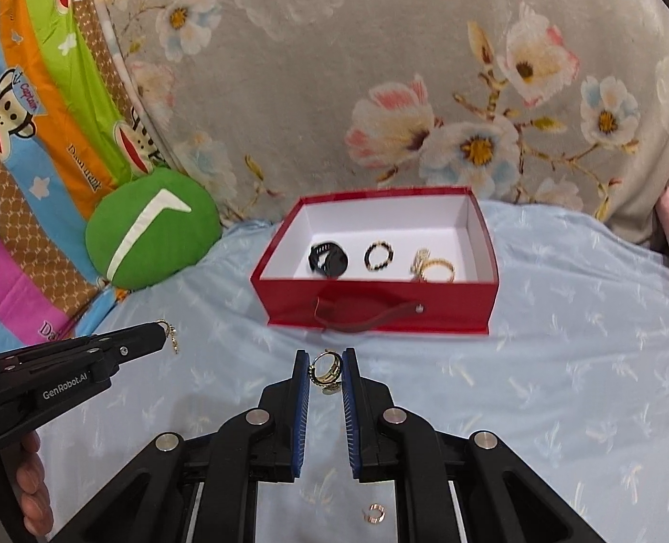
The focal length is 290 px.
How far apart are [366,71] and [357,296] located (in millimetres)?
388

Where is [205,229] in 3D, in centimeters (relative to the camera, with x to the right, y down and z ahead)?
(-32.6, -11.0, 69.8)

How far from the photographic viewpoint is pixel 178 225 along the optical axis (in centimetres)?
64.8

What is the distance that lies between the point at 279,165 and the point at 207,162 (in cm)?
19.1

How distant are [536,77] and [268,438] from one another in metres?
0.61

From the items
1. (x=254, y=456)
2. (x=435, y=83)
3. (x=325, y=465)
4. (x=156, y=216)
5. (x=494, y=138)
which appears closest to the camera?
(x=254, y=456)

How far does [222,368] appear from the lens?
38.4cm

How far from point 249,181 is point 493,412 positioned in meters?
0.65

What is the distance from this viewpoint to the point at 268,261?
1.475 ft

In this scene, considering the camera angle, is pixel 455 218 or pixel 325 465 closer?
pixel 325 465

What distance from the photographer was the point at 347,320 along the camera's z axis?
0.39 metres

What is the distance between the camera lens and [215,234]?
28.62 inches

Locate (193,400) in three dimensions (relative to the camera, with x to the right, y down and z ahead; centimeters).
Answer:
(-19.1, 17.2, 34.1)

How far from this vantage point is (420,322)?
0.37m

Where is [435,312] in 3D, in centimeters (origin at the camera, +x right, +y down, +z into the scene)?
(12.7, 5.1, 35.5)

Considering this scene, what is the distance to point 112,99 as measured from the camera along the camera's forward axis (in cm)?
48.4

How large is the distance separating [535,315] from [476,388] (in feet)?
0.54

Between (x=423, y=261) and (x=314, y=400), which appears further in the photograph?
(x=423, y=261)

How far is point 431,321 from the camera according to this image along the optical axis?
0.37m

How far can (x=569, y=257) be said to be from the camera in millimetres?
416

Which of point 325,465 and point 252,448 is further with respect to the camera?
point 325,465

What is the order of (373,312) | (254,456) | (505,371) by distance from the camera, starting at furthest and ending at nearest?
(373,312)
(505,371)
(254,456)

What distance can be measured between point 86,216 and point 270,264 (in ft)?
1.88
